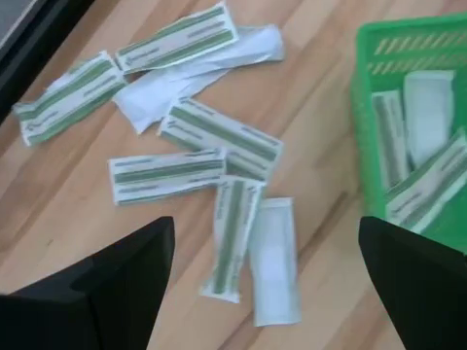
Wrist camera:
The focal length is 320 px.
**Question:** Should I tell a person facing the camera to turn to their right from the long white strip packet at <87, 87> to find the bandage strip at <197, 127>?
**Answer:** No

**Question:** If a text caption were centered exactly between the long white strip packet at <87, 87> and the bandage strip, on which side of the caption would the long white strip packet at <87, 87> be: left or right?
**Answer:** Left

